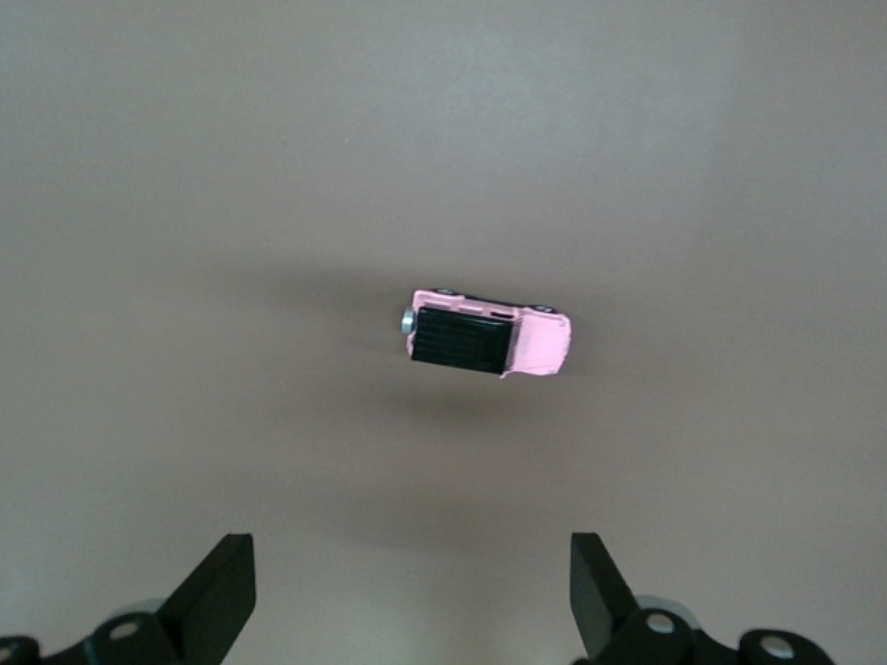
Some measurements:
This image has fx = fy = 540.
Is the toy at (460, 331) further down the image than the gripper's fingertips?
No.
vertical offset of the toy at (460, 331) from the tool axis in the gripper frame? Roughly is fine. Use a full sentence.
The up/down offset of the toy at (460, 331) from the tool axis, in the gripper frame, is 2 inches up.
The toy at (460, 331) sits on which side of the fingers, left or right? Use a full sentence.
The lateral correction needed for the toy at (460, 331) is to the right.
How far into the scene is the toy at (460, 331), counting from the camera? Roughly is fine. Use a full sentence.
The depth of the toy at (460, 331) is 15 inches.
